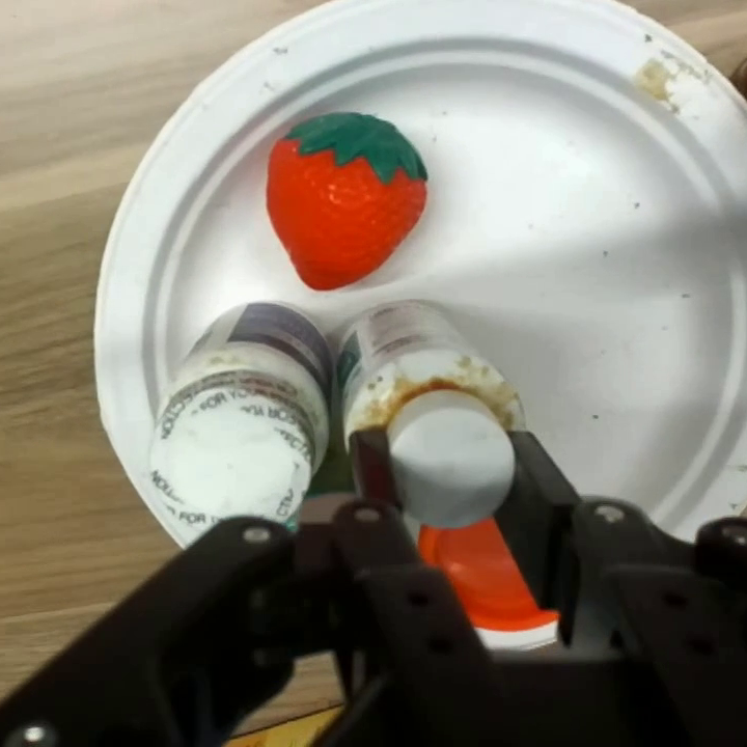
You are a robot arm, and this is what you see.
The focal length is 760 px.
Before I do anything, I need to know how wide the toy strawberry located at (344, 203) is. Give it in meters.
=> My estimate is 0.043 meters.
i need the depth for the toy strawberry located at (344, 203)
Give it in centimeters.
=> 19.7 centimeters from the camera.
